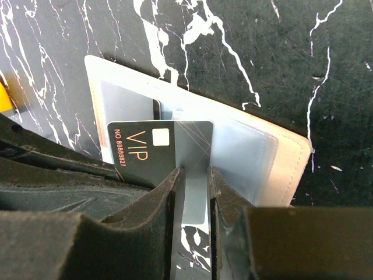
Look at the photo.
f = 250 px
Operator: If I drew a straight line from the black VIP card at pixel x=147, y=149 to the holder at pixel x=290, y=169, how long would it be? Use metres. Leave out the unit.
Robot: 0.078
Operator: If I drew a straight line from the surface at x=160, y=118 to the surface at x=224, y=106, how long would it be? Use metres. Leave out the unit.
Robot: 0.047
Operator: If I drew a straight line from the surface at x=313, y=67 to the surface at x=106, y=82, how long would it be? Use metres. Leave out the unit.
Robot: 0.139
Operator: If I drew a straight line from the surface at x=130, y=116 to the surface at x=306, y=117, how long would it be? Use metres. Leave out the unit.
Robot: 0.115
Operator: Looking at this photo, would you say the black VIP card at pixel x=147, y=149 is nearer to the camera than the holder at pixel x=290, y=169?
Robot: No.
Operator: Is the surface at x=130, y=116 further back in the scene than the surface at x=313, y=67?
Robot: Yes.
